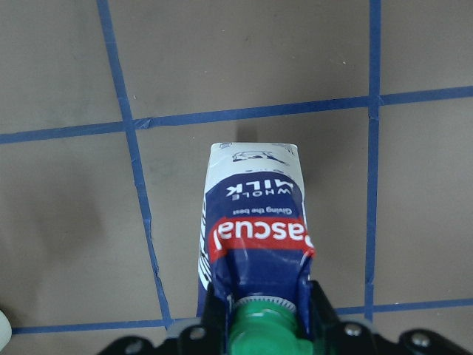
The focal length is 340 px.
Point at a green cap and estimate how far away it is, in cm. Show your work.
Pixel: (263, 329)
Edge pixels: (230, 327), (297, 327)
Size in the image = 297 - 230 = 67 px
Real size ≈ 2.7 cm
Distance from the camera = focal length * real size / size in the image = 340 * 2.7 / 67 = 13.7 cm
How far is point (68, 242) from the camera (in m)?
0.38
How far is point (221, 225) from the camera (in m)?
0.15
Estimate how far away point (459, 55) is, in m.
0.30
